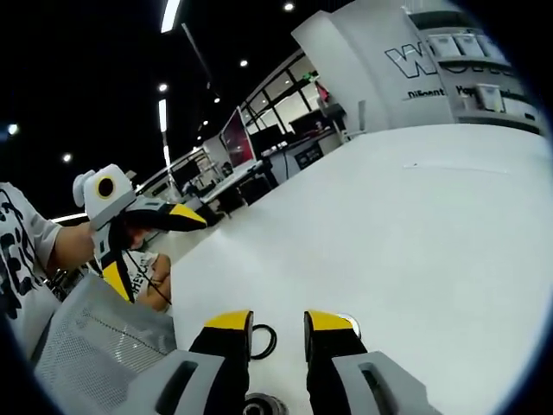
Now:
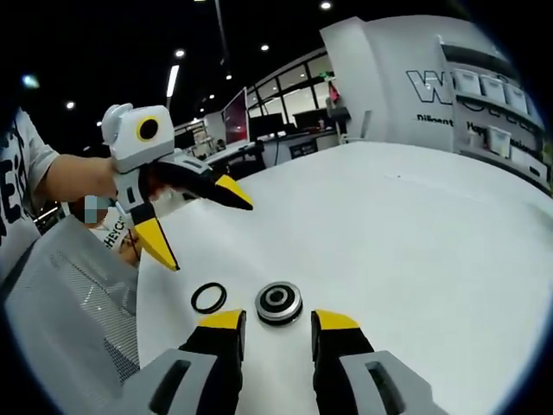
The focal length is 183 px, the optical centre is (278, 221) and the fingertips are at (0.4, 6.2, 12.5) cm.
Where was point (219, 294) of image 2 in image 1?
[269, 335]
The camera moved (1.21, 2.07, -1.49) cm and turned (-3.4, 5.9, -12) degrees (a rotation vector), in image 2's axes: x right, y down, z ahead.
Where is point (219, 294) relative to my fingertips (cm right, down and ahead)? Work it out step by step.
Match in image 1: (269, 335)
Lens distortion: too large to triangulate
Depth by eye ≈ 19.3 cm
Right of the camera ≈ -6.9 cm
Down from the camera ≈ 8.5 cm
Offset = (right, down, depth) − fingertips = (-6.9, 8.5, 19.3) − (0.4, 6.2, 12.5) = (-7.3, 2.3, 6.8) cm
Between the fingers? no
